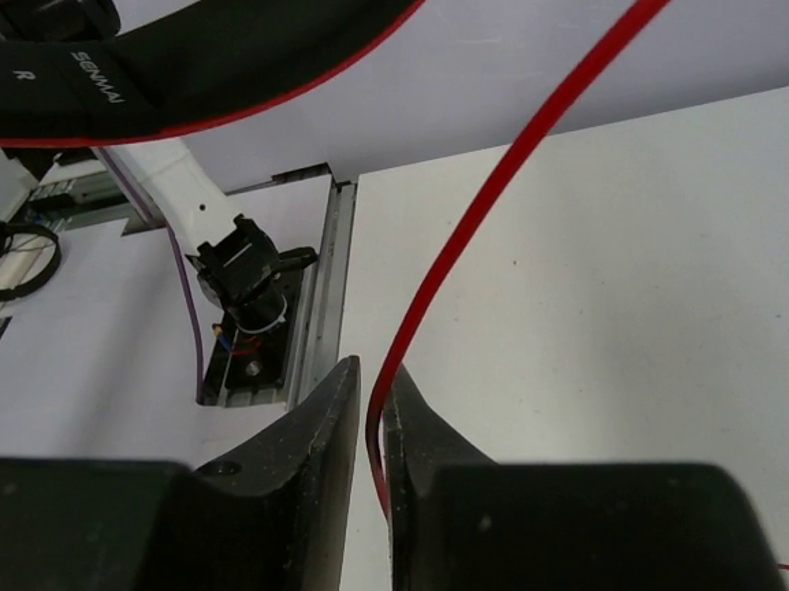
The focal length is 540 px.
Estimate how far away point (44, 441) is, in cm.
62.8
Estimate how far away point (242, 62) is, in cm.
12.3
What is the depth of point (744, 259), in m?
0.545
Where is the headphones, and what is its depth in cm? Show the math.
Location: (271, 36)
Opposite edges: (188, 7), (214, 124)
Apparent size = √((214 − 188)² + (124 − 7)²) = 120 px
Actual size ≈ 2.7 cm
Depth = focal length × actual size ÷ apparent size = 540 × 2.7 ÷ 120 = 12.2 cm
